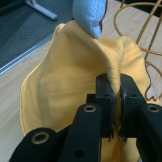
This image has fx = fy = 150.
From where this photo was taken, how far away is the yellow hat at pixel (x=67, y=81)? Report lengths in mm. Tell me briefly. It's about 141 mm away.
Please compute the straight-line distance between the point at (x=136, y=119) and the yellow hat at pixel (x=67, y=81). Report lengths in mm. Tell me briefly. approx 78 mm
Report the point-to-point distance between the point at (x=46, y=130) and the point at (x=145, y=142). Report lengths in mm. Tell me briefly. 47 mm
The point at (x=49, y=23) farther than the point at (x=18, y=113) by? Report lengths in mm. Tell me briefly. Roughly 1216 mm.
